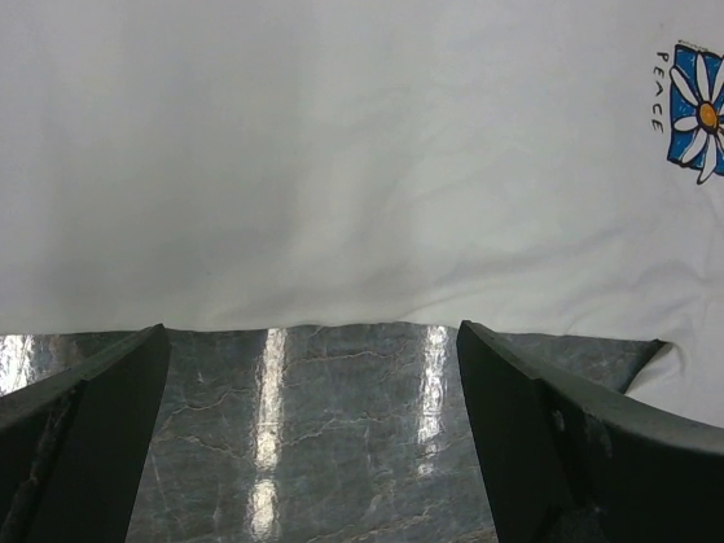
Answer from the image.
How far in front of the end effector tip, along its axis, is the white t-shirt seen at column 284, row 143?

10.3 centimeters

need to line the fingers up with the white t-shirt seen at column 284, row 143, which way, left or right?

left

